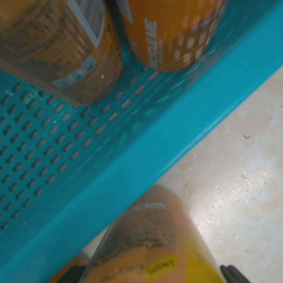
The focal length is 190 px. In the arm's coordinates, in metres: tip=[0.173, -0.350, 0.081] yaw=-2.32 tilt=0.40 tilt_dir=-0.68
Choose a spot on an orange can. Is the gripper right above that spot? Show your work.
Orange can: pixel (148, 227)
Spot straight below the gripper: (148, 219)
Gap right in the picture ≈ 0.001 m
Gap up in the picture ≈ 0.027 m, ignoring height (the point only appears below the landing spot because of the viewpoint)
Picture right, in the arm's axes = (cos(yaw), sin(yaw)) = (cos(-2.32), sin(-2.32)) = (-0.681, -0.732)
Picture up, in the arm's axes = (-sin(yaw), cos(yaw)) = (0.732, -0.681)
Move = gap right × picture right + gap up × picture up = 0.001 × (-0.681, -0.732) + 0.027 × (0.732, -0.681) = (0.019, -0.019) m
New position = tip + move = (0.173, -0.350) + (0.019, -0.019) = (0.192, -0.369) m
Length of the move = √(0.019² + (-0.019)²) = 0.027 m
Lined up (within 0.02 m)? 0.027 ≥ 0.02, so no
